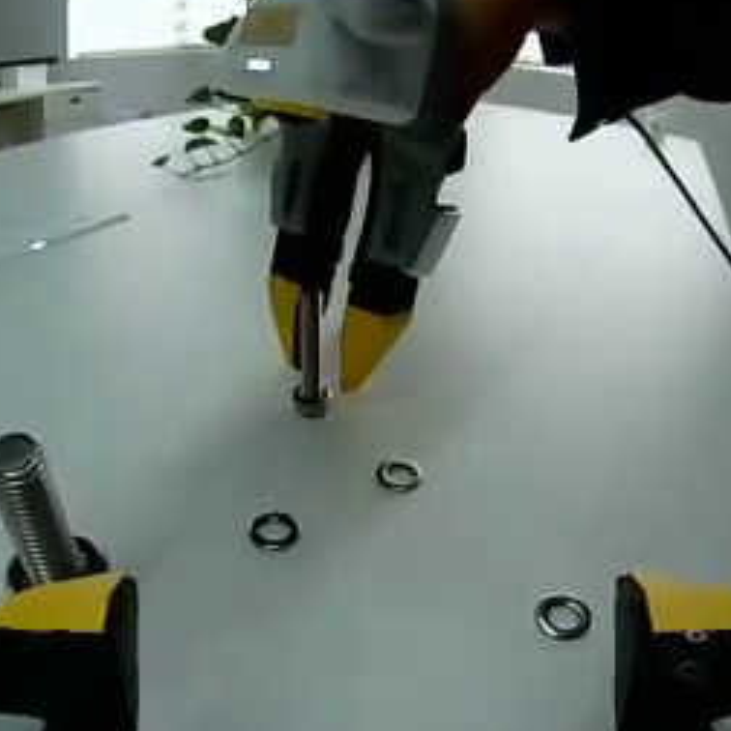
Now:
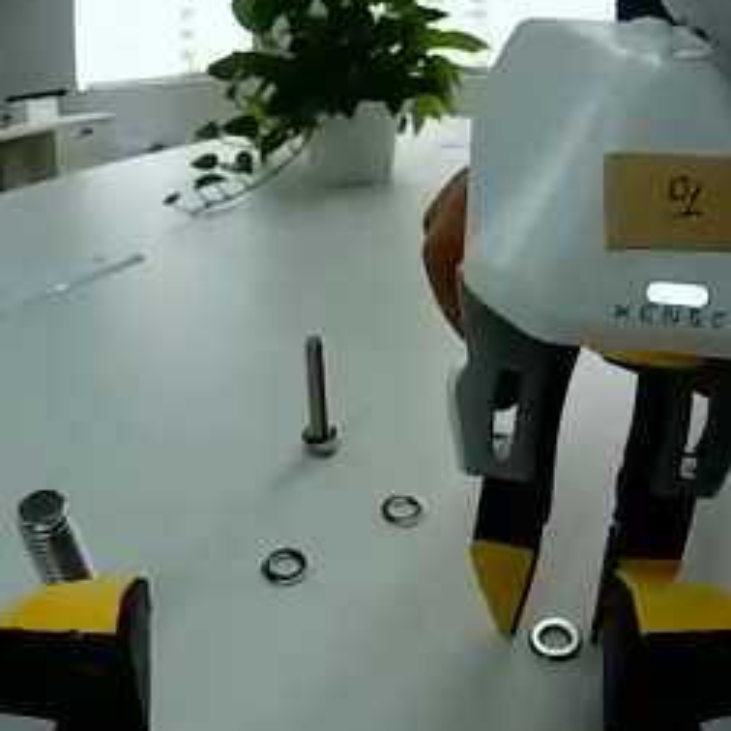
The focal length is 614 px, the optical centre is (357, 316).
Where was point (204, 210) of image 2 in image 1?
[193, 173]
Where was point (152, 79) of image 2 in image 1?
[144, 50]
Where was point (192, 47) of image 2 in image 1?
[186, 19]
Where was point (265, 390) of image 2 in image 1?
[254, 349]
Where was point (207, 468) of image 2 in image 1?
[192, 426]
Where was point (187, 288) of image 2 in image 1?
[174, 248]
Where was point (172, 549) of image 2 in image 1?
[156, 509]
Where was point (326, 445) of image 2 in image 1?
[317, 406]
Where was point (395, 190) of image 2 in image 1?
hidden
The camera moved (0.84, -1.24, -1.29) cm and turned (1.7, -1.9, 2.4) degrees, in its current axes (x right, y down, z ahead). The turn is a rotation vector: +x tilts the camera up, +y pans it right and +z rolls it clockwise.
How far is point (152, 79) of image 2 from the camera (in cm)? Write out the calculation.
In image 1: (144, 50)
Lens distortion: too large to triangulate
Depth ≈ 361.7 cm
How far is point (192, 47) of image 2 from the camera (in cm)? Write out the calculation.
In image 1: (186, 19)
Lens distortion: too large to triangulate
Depth ≈ 342.7 cm
